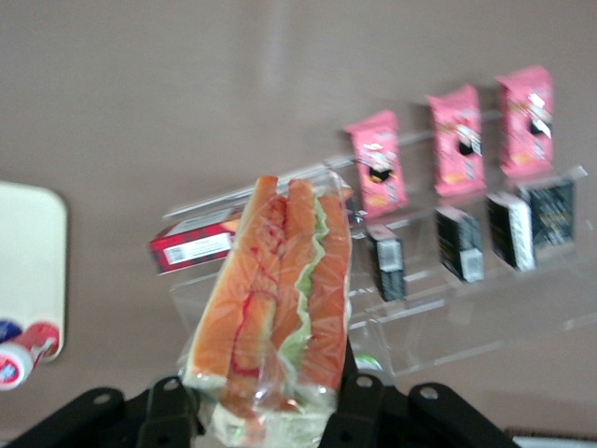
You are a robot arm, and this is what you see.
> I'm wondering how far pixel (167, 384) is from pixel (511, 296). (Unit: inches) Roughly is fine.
It comes to 23 in.
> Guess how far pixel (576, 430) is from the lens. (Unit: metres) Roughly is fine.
About 0.61 m.
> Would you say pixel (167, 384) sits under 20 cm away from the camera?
yes
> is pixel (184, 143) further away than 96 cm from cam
no
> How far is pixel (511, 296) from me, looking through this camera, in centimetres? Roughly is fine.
55 cm or so.
